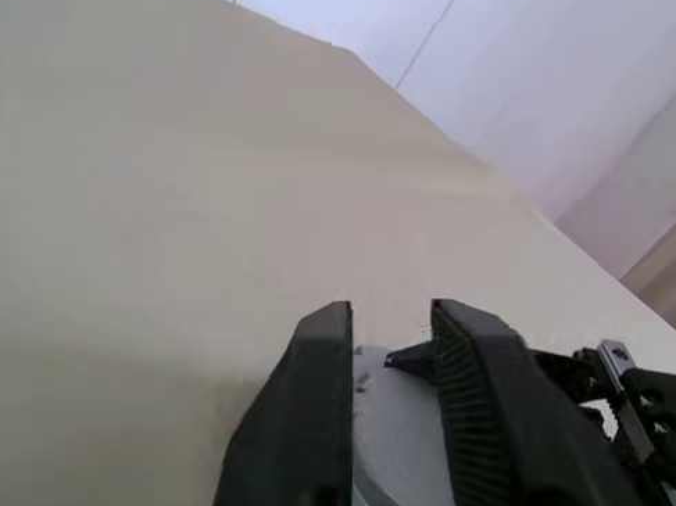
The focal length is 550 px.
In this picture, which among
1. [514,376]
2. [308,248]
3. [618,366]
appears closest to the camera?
[514,376]

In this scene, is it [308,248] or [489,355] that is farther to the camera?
[308,248]

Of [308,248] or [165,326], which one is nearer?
[165,326]

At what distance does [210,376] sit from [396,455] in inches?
3.02

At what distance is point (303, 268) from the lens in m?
0.287

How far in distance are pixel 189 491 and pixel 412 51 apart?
0.809 metres

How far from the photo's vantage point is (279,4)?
68.2 centimetres

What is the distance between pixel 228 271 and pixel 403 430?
11.8 cm

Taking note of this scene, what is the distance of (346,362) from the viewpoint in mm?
76

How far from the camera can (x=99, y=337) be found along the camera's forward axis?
186 millimetres

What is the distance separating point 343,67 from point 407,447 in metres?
0.609

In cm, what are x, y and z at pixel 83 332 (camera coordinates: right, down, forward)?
(-8.7, 2.7, 18.4)

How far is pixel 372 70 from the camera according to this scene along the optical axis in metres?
0.830

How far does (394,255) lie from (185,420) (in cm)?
20.4

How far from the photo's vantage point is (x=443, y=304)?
0.098 m

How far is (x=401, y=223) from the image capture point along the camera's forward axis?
401 mm

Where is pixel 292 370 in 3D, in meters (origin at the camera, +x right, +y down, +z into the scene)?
(-0.006, 0.016, 0.075)

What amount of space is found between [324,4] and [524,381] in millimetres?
740

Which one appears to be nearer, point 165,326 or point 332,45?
point 165,326

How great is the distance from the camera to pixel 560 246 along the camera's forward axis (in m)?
0.591

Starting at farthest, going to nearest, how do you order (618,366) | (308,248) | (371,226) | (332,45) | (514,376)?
(332,45)
(371,226)
(308,248)
(618,366)
(514,376)

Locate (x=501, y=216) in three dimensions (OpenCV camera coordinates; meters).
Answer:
(0.165, -0.036, 0.552)

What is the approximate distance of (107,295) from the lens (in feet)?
0.664
